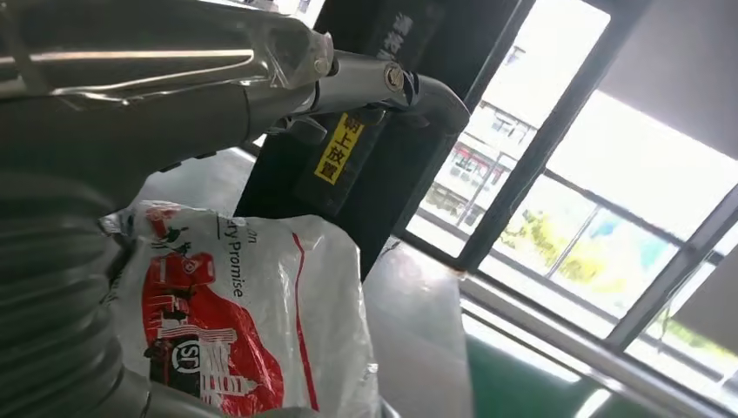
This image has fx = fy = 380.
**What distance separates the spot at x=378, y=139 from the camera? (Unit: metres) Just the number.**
0.345

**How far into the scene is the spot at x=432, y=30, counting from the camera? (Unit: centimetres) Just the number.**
31.8

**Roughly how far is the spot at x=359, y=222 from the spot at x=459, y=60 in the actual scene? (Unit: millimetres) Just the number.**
170

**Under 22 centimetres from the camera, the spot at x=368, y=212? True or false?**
false

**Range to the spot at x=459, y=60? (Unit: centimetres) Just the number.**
31.9

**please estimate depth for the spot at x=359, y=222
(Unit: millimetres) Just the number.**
364

